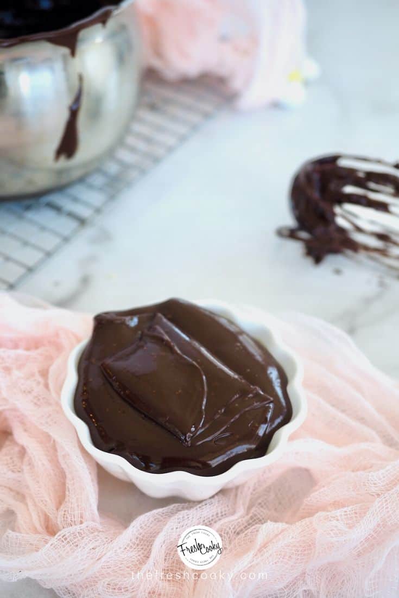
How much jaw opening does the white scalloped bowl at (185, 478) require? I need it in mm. 103
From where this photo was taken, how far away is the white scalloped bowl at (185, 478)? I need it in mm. 452
